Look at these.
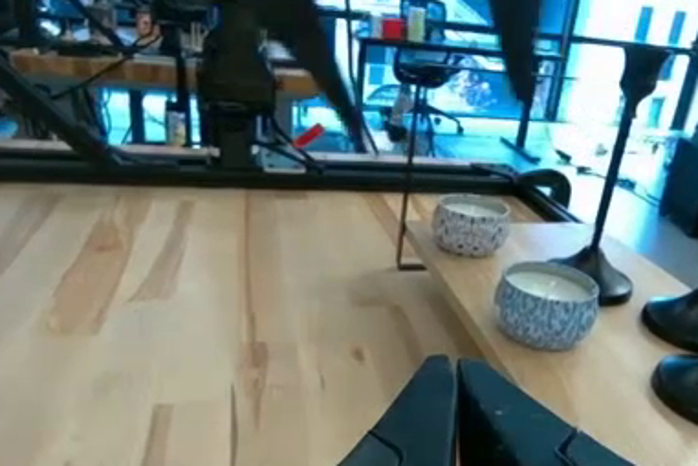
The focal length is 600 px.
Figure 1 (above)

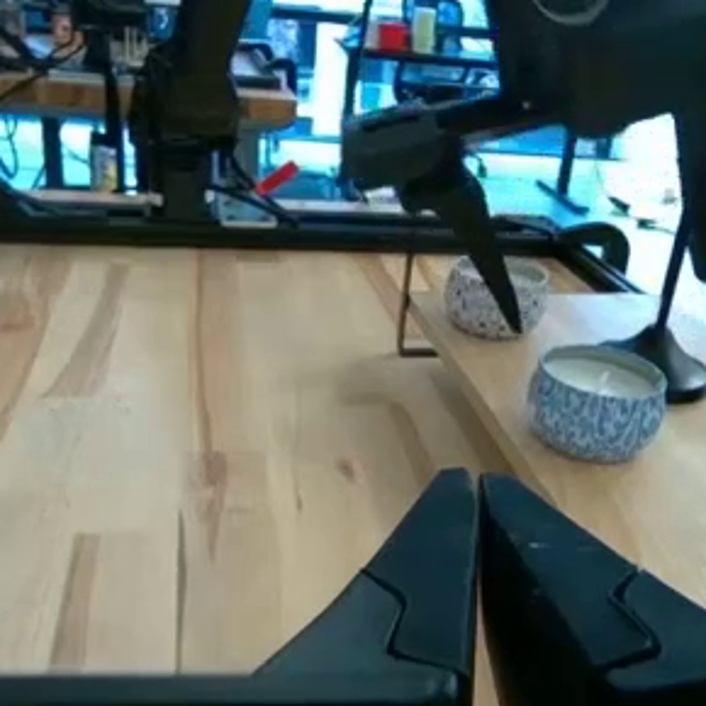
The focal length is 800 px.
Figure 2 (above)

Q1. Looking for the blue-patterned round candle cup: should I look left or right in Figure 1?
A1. right

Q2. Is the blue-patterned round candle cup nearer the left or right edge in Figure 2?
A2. right

